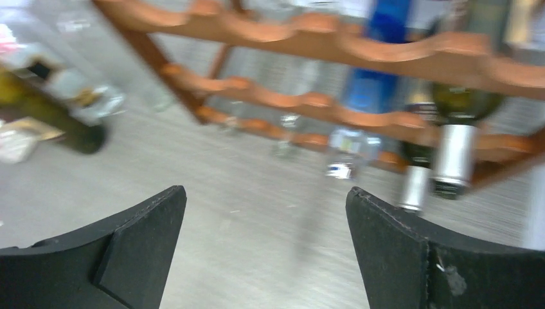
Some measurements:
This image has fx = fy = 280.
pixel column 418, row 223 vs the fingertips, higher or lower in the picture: lower
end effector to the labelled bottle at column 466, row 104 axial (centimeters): 12.5
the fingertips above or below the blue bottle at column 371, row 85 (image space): below
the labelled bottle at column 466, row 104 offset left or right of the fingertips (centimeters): right by 19.1
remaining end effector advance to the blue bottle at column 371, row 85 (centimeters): 23.8
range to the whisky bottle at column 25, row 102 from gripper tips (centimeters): 40.7
